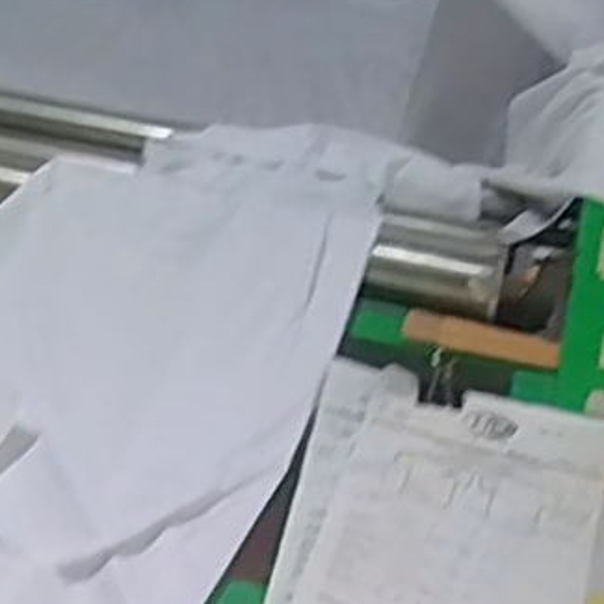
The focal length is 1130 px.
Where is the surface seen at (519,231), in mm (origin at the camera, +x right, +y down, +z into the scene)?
(196, -64, 1030)

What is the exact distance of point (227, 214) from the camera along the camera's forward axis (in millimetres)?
930

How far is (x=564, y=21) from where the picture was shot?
1089 mm

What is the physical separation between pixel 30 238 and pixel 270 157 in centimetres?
29.1

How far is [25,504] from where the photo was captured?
28.60 inches

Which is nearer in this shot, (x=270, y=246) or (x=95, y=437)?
(x=95, y=437)

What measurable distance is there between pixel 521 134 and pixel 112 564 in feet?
2.148

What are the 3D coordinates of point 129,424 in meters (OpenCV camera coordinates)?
(-0.119, 0.084, 0.775)

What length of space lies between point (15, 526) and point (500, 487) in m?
0.315

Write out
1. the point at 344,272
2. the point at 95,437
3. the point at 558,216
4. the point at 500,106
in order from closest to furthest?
the point at 95,437 → the point at 344,272 → the point at 558,216 → the point at 500,106

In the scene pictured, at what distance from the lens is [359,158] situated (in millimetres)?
1075

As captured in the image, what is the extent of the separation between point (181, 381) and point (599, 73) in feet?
1.741

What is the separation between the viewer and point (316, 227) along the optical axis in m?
0.910

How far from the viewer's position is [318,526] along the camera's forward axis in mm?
728

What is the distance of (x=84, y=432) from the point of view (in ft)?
2.518

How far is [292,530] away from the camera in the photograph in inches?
28.98

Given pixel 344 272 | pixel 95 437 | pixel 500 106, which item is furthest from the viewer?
pixel 500 106

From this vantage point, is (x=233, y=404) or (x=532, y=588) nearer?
(x=532, y=588)

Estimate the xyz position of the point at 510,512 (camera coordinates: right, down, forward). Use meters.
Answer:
(0.133, 0.135, 0.739)

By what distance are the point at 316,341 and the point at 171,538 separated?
0.182 metres

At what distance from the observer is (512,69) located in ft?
3.891

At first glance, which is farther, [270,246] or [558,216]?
[558,216]

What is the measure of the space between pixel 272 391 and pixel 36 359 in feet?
0.564
